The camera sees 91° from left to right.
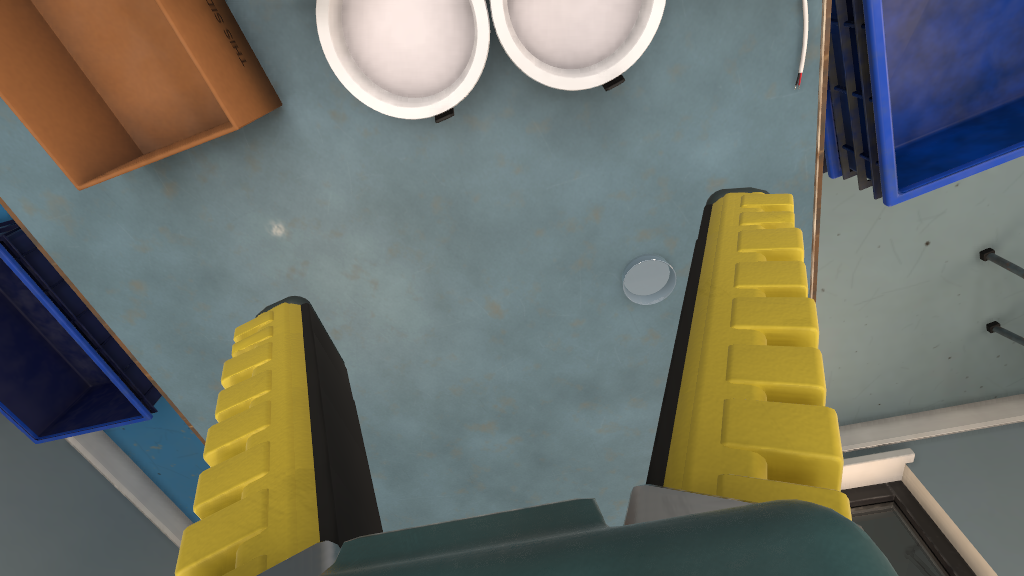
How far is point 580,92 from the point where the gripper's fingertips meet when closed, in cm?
42.4

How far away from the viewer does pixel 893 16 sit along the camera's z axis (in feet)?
2.289

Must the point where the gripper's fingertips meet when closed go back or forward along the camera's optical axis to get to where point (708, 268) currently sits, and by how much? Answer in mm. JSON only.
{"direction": "back", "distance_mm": 42}

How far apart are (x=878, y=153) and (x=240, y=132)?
80.2cm

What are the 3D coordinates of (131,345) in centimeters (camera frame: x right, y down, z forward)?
(-50.9, 7.7, 67.1)

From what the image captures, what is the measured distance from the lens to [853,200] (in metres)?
1.380

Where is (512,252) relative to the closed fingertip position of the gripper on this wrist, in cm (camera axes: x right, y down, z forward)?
(0.2, -4.3, 46.2)

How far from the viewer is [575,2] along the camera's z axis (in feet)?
1.429

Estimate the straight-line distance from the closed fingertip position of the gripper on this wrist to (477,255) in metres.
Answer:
0.467

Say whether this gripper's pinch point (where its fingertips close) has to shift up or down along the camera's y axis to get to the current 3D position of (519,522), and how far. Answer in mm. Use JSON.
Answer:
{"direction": "down", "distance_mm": 26}

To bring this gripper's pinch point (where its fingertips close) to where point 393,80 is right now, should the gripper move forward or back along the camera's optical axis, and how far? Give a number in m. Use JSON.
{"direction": "forward", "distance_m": 0.327}

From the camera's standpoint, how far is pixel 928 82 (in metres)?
0.743

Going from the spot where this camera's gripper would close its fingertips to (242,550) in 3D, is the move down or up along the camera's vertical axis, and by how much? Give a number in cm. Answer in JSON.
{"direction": "down", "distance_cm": 3.6}

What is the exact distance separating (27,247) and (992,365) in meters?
2.881

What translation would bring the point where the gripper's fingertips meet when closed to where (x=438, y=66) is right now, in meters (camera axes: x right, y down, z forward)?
(-0.067, -0.204, 0.321)

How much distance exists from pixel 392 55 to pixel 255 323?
396mm

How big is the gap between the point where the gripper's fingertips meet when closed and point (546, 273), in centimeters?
48.0

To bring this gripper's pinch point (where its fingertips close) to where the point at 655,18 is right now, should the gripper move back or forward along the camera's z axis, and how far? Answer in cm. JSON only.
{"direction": "forward", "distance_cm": 27.9}

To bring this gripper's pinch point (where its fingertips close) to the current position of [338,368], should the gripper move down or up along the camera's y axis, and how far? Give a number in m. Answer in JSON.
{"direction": "down", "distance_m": 0.021}

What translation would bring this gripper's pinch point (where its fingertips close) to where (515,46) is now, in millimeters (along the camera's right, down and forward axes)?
(4, -207, 290)
